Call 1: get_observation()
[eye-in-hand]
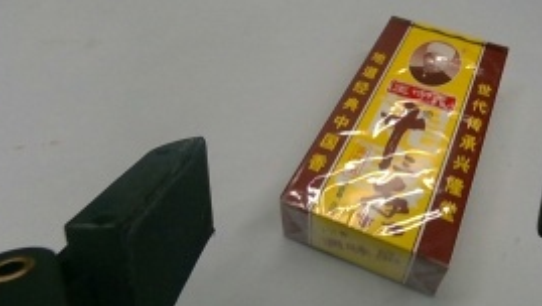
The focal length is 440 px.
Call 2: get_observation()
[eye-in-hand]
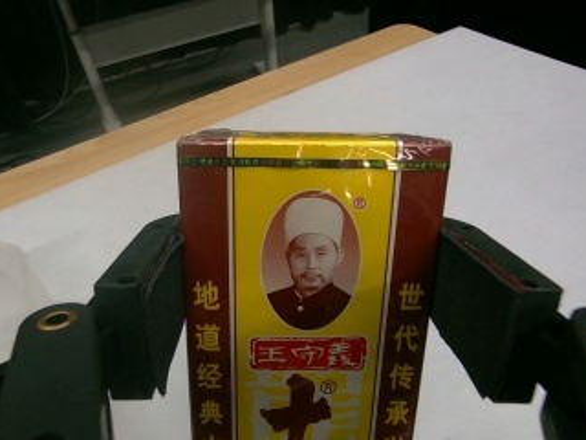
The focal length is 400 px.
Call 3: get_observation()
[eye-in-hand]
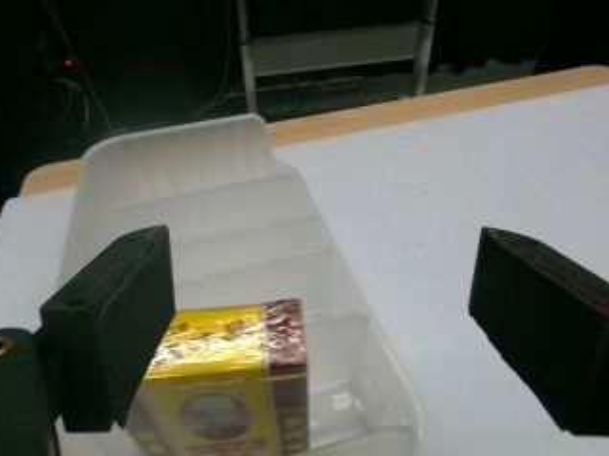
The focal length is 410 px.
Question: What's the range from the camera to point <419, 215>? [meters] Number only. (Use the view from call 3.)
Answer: 0.349

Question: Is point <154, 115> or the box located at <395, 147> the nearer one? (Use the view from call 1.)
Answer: box located at <395, 147>

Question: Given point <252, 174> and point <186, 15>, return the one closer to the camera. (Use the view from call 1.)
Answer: point <252, 174>

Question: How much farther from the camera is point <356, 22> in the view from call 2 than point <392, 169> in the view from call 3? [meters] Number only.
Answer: 1.730

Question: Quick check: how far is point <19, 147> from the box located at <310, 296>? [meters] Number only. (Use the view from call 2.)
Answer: 1.707

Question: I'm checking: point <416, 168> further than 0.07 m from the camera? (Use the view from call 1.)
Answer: yes

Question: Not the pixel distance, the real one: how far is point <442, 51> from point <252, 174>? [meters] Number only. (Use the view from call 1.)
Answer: 0.101

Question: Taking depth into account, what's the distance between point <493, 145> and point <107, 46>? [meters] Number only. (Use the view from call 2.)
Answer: 1.444

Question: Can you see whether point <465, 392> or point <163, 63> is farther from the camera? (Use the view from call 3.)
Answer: point <163, 63>

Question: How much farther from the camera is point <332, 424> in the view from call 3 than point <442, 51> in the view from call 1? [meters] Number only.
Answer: 0.031

